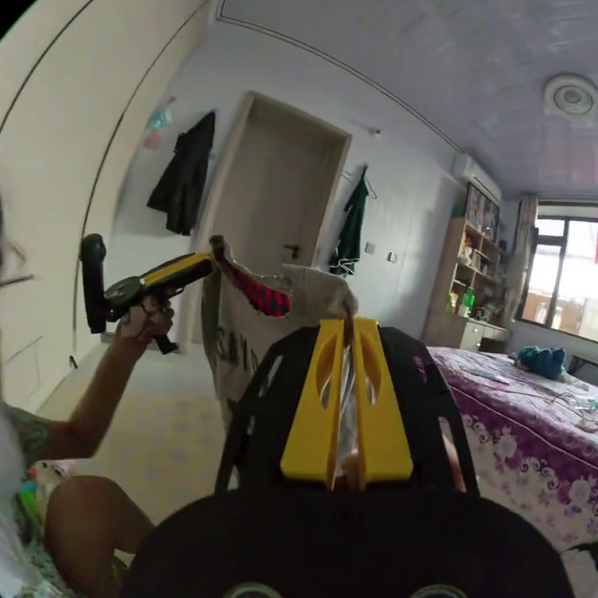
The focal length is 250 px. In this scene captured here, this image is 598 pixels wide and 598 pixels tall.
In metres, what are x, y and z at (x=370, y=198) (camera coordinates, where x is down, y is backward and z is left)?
(-1.037, -2.391, -0.692)

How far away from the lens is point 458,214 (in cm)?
269.3

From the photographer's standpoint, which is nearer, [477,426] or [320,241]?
[477,426]

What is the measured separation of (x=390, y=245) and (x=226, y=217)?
167.4 centimetres

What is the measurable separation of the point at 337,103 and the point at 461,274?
247.3 centimetres

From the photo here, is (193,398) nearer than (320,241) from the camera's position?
Yes

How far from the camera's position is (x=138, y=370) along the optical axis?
1704 mm

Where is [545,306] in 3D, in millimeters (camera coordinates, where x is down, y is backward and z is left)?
(26, -2244, -3218)

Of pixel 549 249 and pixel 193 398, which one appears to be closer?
pixel 193 398

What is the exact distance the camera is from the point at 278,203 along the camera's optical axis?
7.779 feet

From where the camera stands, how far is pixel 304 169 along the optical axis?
238.3 cm

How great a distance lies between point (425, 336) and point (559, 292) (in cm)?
202.3

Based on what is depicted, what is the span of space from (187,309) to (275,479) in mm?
2244

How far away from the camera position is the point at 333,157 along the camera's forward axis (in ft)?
7.636

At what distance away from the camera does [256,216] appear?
232.7 cm

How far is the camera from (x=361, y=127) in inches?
87.62

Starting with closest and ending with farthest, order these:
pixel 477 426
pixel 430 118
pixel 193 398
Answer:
1. pixel 477 426
2. pixel 193 398
3. pixel 430 118

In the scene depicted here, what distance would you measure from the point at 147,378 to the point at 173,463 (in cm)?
84.5

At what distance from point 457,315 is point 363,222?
1508 mm

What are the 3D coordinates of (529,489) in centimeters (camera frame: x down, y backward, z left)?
(70.7, -47.6, -81.3)

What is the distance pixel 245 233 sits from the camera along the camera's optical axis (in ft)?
7.621

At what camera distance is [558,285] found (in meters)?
2.120

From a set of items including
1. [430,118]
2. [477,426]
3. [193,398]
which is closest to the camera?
[477,426]
